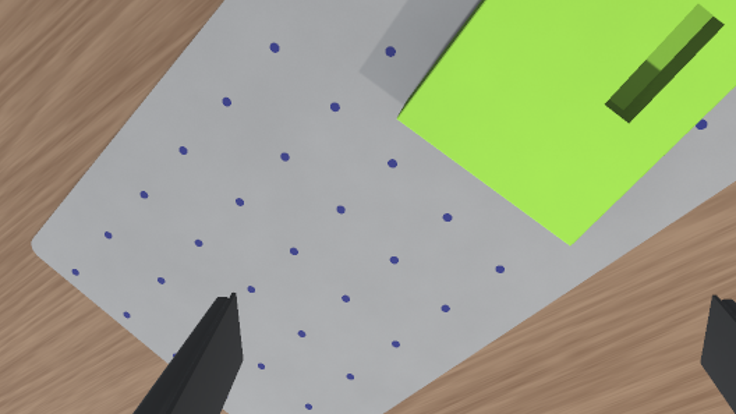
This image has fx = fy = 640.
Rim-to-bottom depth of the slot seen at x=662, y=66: 0.017 meters
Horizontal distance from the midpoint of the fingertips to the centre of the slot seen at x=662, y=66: 0.060 meters
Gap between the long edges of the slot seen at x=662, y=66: 0.012 meters
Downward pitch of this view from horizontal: 60°
